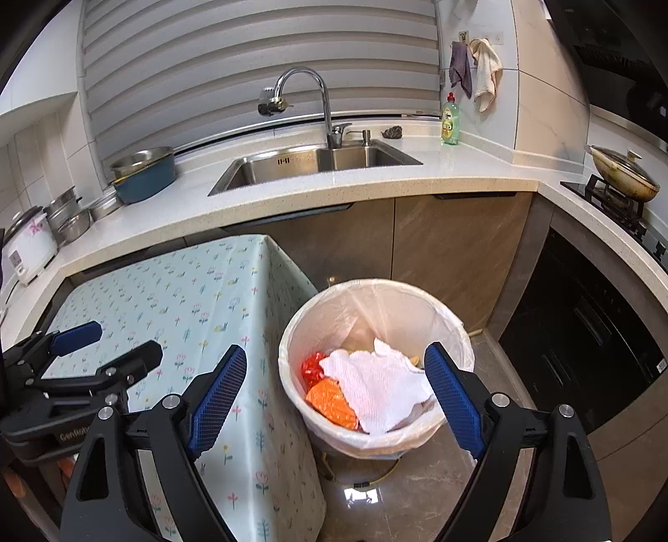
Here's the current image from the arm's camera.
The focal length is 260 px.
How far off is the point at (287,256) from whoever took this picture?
About 57.8 cm
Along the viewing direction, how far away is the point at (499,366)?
About 93.4 cm
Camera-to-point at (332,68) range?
About 79.0 cm
